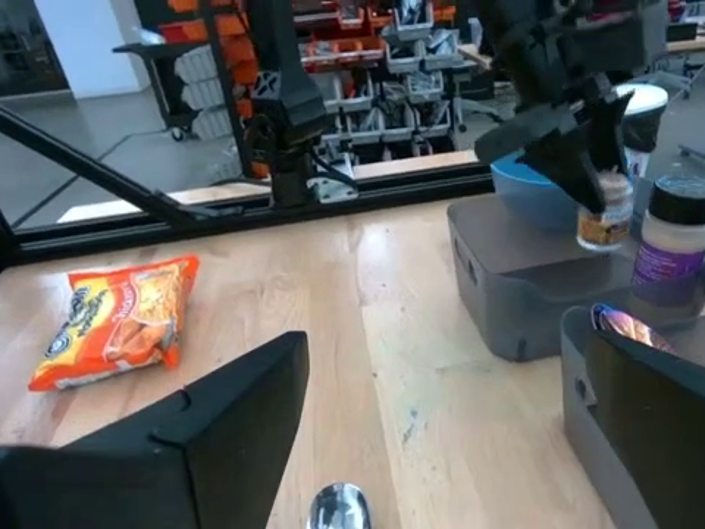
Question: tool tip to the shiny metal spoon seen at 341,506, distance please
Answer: about 18.3 centimetres

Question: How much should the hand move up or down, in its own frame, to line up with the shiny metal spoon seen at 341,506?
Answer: down by 15.1 centimetres

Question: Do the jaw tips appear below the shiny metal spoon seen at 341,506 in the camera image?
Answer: no

